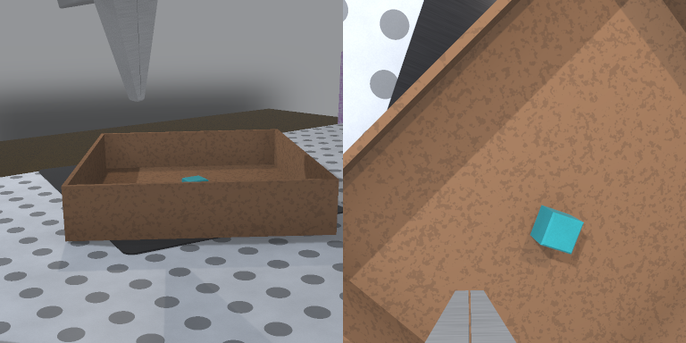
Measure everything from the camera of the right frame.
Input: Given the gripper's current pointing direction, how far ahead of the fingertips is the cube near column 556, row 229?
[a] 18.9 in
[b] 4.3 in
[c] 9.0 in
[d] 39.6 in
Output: b
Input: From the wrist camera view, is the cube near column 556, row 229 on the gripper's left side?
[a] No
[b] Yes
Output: a
